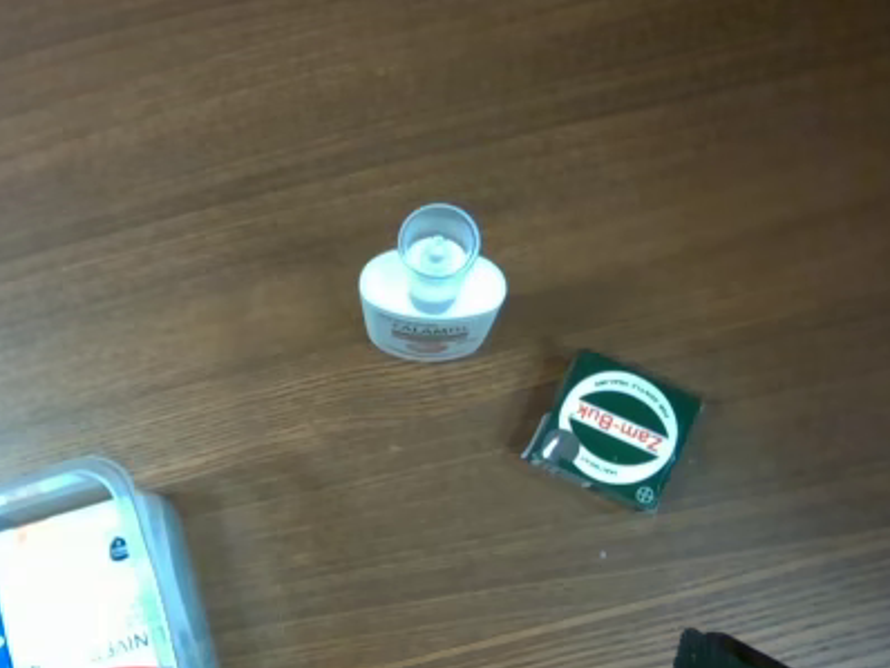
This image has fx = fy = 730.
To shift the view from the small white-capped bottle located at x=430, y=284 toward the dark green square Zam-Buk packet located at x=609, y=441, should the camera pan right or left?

right

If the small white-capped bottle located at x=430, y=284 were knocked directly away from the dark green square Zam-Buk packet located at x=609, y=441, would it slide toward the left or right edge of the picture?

left

